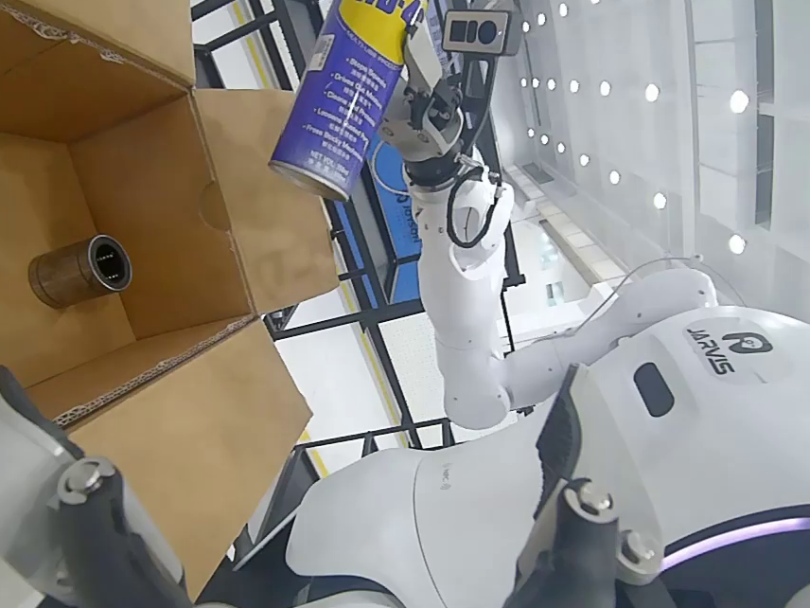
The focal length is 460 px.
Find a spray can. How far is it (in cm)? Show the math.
Pixel: (344, 93)
Edge pixels: (319, 37), (401, 69)
Size in pixels = sqrt((401 - 319)^2 + (69 - 37)^2) = 88 px
Physical size ≈ 6.1 cm
Distance from the camera = focal length * physical size / size in pixels = 460 * 6.1 / 88 = 31.9 cm
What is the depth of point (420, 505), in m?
0.506
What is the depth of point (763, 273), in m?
4.195
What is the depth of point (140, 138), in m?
0.438
